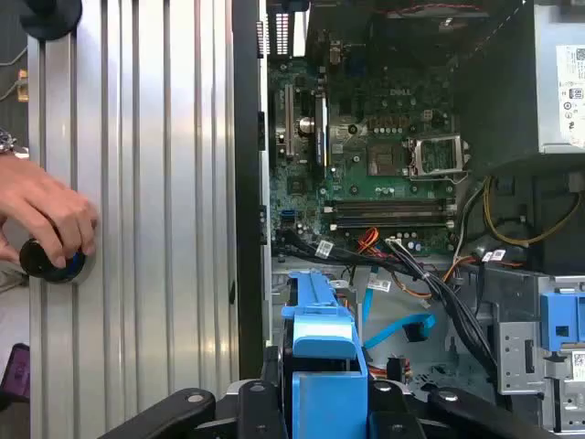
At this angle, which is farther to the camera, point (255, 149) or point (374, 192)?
point (374, 192)

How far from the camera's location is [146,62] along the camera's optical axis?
0.465 m

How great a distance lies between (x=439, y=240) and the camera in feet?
1.476

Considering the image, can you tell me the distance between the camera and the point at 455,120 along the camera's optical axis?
0.448m

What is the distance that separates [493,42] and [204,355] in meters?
0.490

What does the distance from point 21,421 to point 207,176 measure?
0.397m

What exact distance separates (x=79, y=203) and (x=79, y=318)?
0.490 ft

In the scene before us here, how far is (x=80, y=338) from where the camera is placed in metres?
0.459

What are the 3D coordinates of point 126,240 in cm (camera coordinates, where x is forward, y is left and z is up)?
(46.1, 20.9, -2.1)

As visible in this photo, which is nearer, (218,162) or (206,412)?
(206,412)

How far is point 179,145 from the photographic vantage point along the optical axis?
18.27 inches

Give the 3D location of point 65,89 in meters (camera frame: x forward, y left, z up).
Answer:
(0.462, 0.290, 0.173)

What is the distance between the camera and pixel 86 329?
1.505ft

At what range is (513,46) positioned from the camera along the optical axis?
0.343m

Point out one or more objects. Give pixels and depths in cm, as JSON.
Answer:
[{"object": "black round knob", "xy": [50, 261], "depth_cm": 39.7}]

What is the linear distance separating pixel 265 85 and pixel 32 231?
0.966ft

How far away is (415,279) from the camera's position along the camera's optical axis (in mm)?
395

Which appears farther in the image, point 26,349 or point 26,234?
point 26,349
